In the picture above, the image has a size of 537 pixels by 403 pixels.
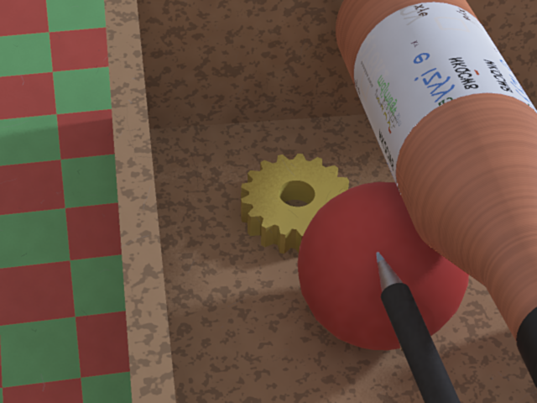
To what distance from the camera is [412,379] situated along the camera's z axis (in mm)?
529

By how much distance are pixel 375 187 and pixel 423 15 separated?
7.3 centimetres

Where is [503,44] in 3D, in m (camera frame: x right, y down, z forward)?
(0.114, -0.076, 0.616)

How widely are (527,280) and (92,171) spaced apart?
26.8cm

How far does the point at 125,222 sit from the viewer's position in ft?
1.403

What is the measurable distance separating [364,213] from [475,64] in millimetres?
72

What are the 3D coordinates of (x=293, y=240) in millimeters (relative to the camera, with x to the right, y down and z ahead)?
(11, 18, 572)

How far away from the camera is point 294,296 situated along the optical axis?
0.557 meters

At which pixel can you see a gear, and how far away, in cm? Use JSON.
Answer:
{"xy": [283, 188], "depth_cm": 58.7}

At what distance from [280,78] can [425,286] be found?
0.528 feet

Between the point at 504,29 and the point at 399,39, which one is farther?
the point at 504,29

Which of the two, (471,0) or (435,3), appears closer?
(435,3)

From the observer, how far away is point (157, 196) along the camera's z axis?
0.595 metres

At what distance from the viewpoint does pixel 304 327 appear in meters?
0.546

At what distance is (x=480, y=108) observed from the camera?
456 millimetres

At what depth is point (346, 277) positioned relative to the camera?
49.4 centimetres

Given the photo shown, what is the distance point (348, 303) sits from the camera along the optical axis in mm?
497

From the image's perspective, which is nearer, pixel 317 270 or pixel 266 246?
pixel 317 270
